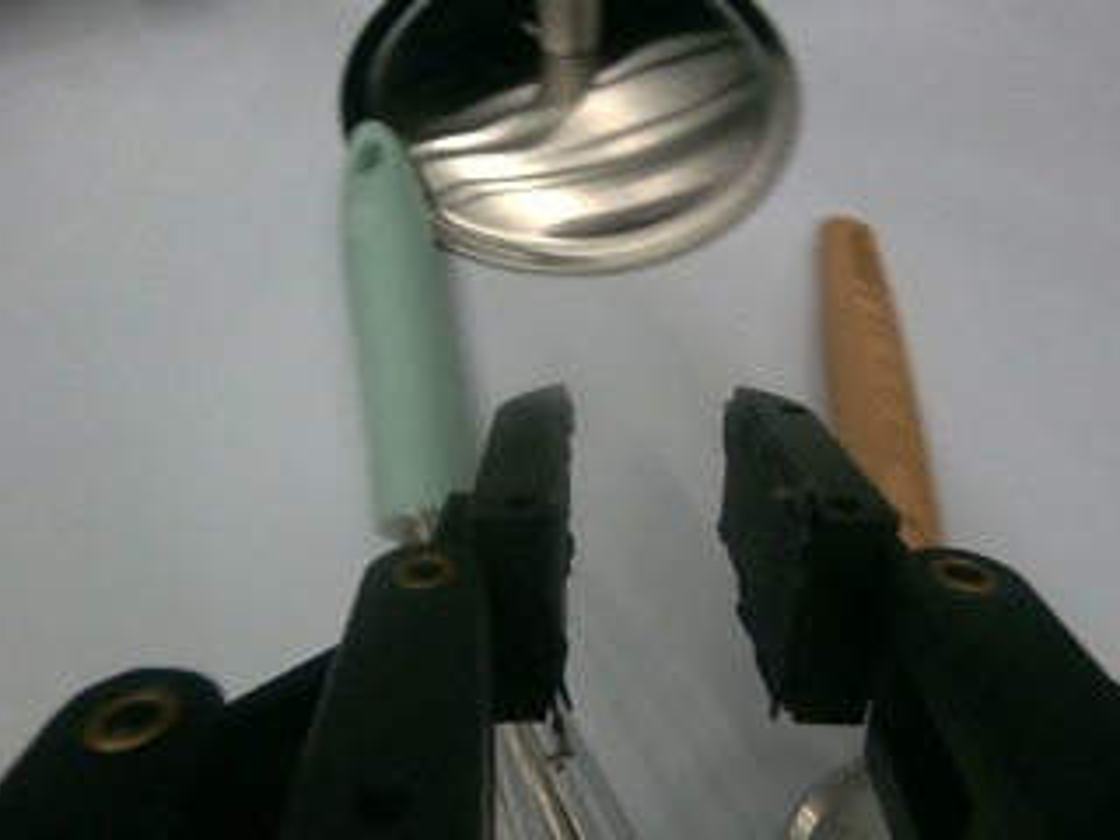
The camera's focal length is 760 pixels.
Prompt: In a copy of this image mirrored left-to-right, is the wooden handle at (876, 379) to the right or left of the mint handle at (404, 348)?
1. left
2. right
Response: 1.

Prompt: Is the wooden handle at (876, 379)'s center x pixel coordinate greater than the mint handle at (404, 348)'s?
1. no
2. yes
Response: 2.

